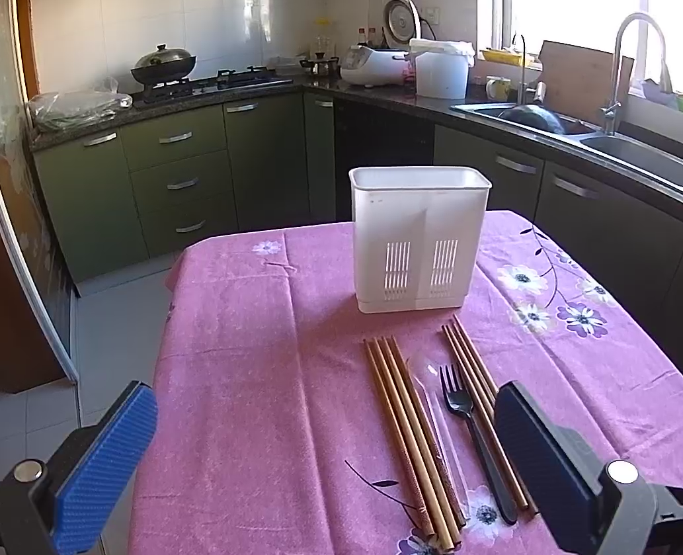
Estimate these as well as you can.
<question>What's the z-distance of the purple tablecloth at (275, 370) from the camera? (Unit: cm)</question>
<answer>The depth is 40.0 cm.</answer>
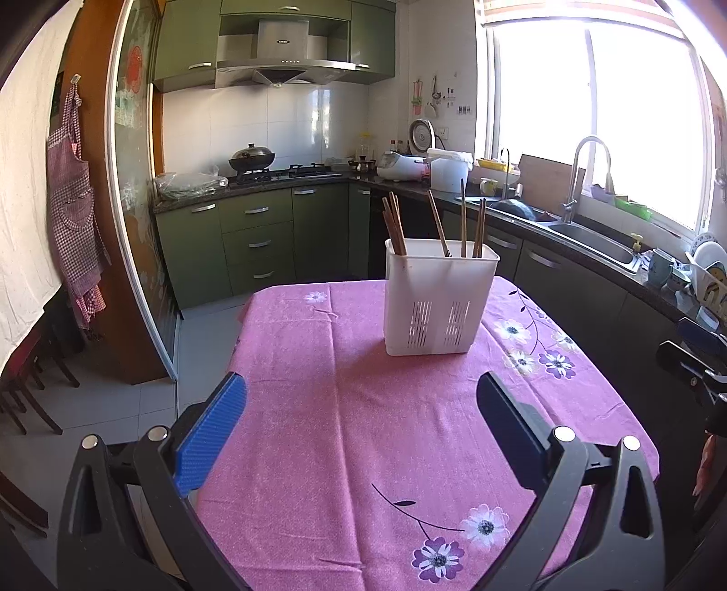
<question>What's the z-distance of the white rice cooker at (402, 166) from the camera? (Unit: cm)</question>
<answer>The depth is 145.0 cm.</answer>
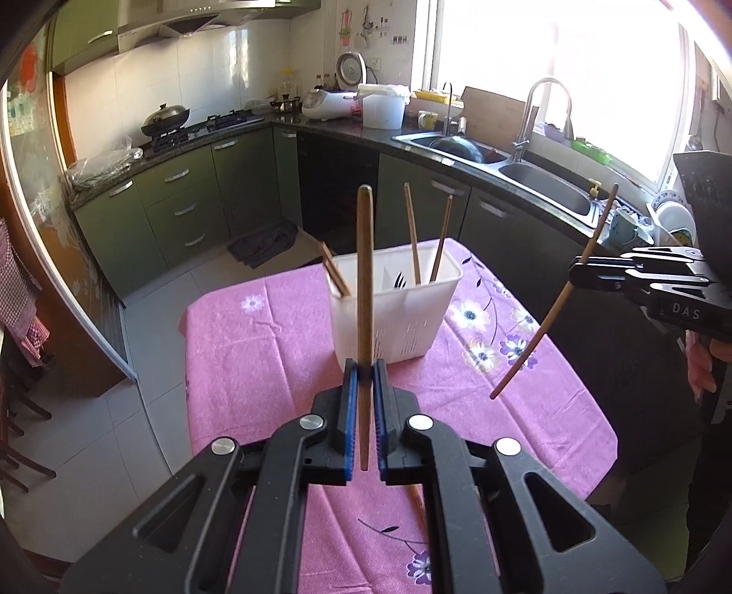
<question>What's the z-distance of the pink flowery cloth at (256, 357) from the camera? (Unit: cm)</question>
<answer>The depth is 39.0 cm.</answer>
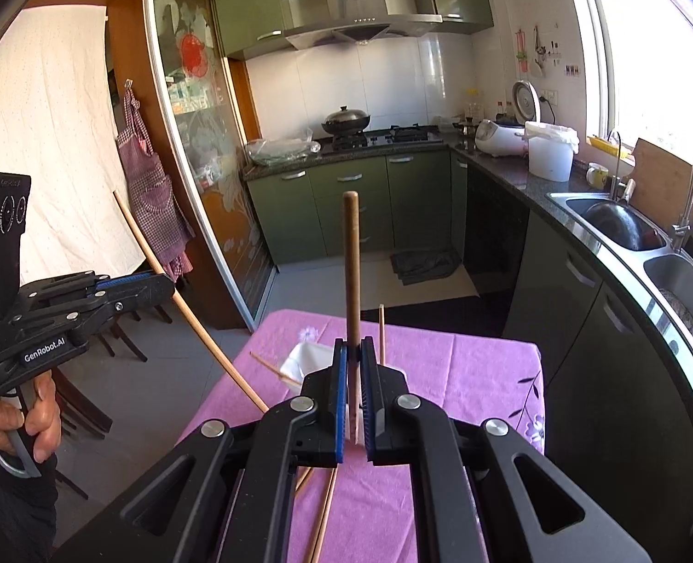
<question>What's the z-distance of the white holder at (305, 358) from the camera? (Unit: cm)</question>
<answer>The depth is 34.9 cm.</answer>
